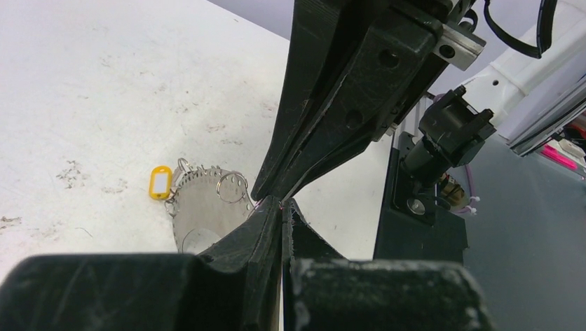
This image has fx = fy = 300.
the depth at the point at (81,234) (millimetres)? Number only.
286
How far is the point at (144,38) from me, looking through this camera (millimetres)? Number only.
521
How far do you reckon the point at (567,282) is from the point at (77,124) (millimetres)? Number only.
728
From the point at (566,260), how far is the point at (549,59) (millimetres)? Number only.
353
